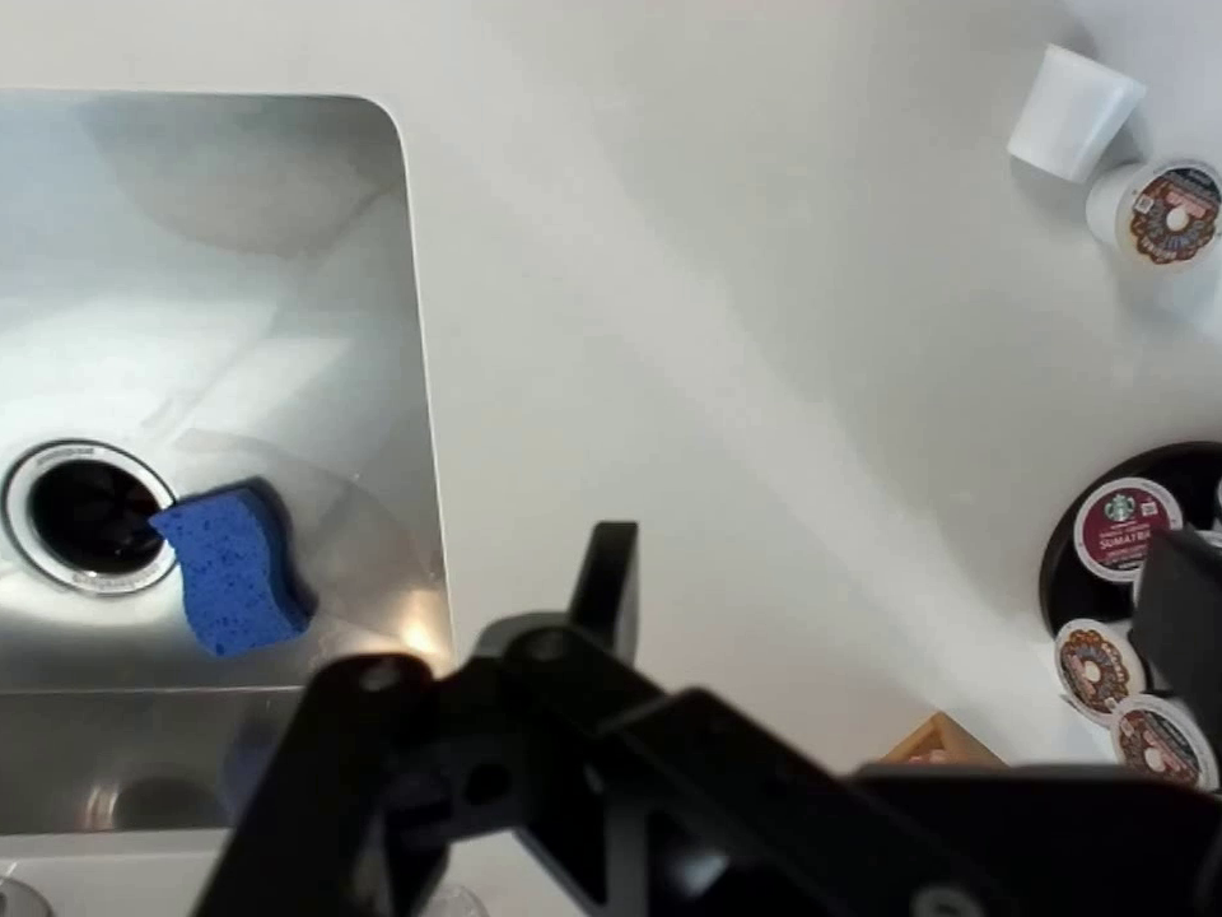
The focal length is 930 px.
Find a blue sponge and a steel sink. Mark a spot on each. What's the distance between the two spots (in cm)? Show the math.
Blue sponge: pixel (232, 575), depth ≈ 50.2 cm
Steel sink: pixel (273, 282), depth ≈ 44.3 cm
Difference in the image plane ≈ 15.4 cm
Depth difference = 50.2 - 44.3 = 5.9 cm
Distance = √(difference in the image plane² + depth difference²) = √(15.4² + 5.9²) = 16.5 cm
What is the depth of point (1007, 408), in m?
0.473
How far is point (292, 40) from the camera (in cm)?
39.1
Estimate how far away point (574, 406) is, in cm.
46.0
